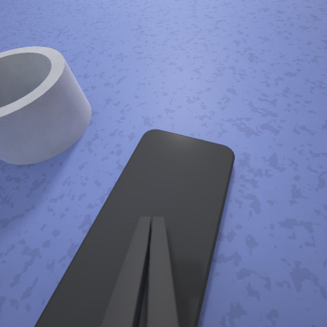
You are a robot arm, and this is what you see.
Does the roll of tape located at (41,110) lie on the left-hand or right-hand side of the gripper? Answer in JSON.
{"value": "left"}

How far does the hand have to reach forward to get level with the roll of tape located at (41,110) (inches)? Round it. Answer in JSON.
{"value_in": 2}

